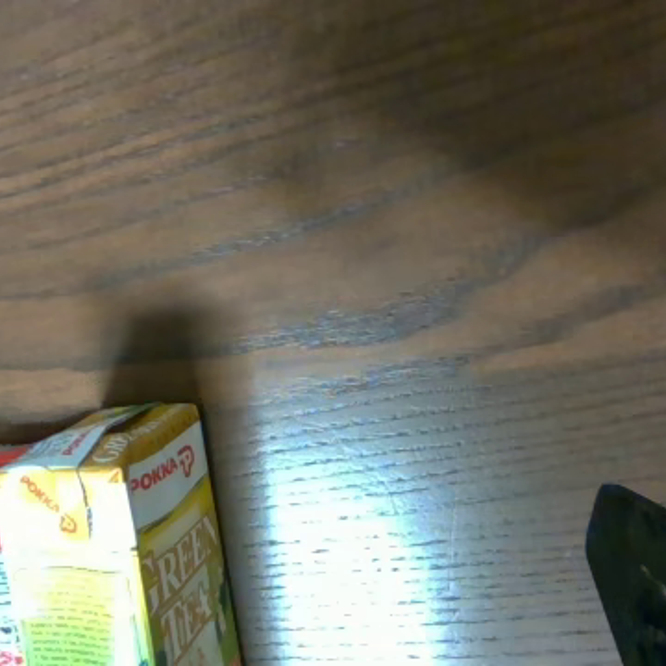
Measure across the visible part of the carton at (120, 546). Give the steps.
Physical size ≈ 6.1 cm
Edge pixels: (8, 567), (217, 528)
Size in pixels = sqrt((217 - 8)^2 + (567 - 528)^2) = 213 px
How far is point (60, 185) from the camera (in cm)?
19.3
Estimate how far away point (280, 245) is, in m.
0.177
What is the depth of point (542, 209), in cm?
15.8
